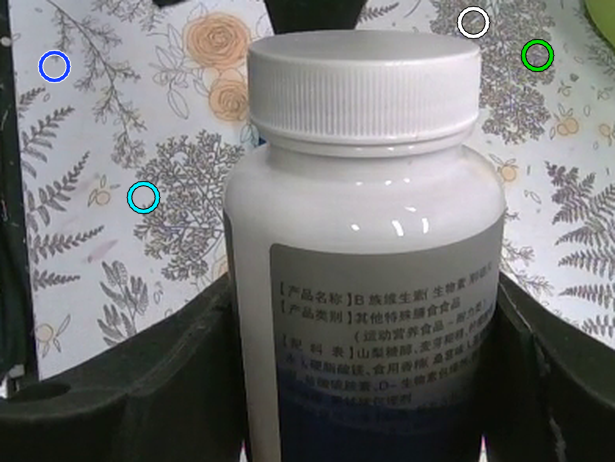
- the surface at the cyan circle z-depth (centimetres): 33.9
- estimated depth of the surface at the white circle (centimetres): 39.6
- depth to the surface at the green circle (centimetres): 39.4
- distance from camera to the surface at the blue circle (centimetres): 35.7
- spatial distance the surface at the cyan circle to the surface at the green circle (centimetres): 26.6
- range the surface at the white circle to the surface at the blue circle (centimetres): 25.9
